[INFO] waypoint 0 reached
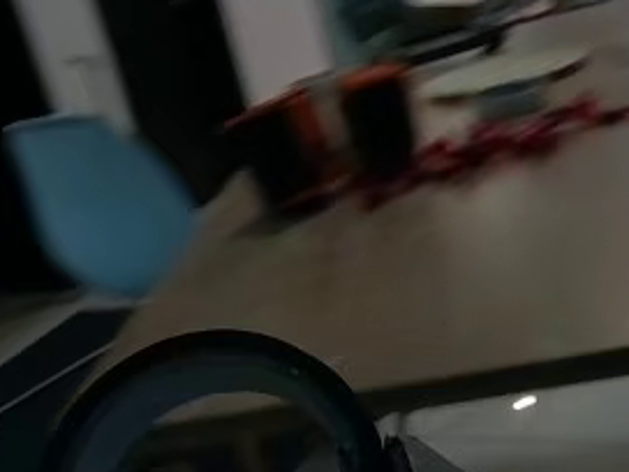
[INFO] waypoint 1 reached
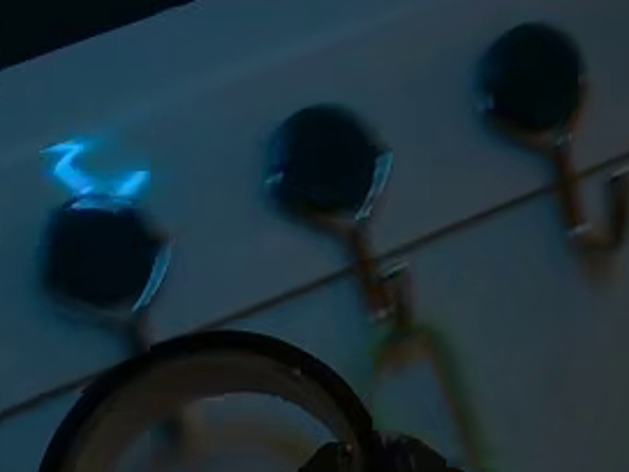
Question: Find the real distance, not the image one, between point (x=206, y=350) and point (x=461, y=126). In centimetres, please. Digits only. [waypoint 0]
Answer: 94.7

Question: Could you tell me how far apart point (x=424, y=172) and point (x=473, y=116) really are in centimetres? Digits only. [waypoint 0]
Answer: 14.7

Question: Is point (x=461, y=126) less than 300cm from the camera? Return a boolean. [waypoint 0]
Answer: True

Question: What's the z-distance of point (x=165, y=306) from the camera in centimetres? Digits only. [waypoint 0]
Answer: 83.7

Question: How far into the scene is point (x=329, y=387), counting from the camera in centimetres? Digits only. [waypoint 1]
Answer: 11.2

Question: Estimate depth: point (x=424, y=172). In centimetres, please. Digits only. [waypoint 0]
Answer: 94.2

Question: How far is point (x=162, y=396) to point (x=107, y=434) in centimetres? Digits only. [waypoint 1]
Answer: 0.9

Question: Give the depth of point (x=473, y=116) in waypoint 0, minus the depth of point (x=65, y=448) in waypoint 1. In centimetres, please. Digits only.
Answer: 94.2

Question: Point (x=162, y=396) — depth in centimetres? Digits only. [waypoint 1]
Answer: 12.3

